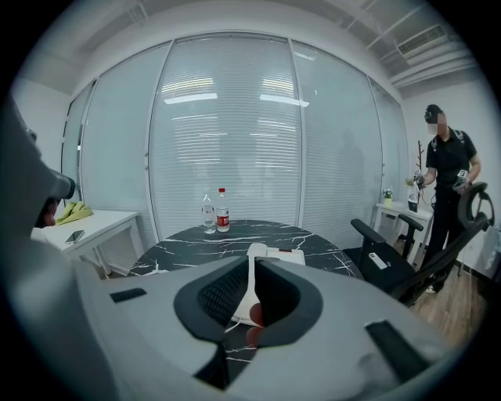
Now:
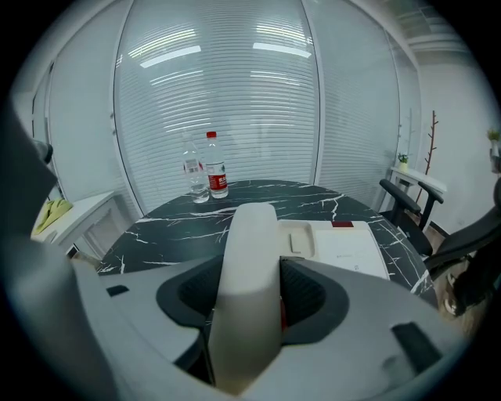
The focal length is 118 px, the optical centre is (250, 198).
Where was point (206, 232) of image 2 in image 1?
[212, 251]
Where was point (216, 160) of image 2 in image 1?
[223, 206]
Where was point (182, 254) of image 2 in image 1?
[198, 261]
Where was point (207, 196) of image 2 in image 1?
[214, 230]
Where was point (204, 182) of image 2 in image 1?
[214, 219]
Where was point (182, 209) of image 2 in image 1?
[197, 236]
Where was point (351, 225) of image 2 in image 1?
[290, 251]
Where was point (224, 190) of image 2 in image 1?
[226, 226]
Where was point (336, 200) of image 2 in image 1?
[304, 238]
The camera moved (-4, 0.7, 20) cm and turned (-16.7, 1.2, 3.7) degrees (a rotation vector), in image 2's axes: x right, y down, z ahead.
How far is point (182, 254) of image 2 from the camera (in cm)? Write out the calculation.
In image 1: (198, 261)
Lens distortion: too large to triangulate
Estimated depth ≈ 20.2 cm
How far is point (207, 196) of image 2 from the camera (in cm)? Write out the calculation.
In image 1: (214, 230)
Lens distortion: small
With the camera's turn undone = (214, 230) rotated by (16.7, -1.2, -3.7) degrees = (214, 197)
Disparity in x = 214 − 207 = 7 px, too small to triangulate
Estimated depth ≈ 40.3 cm
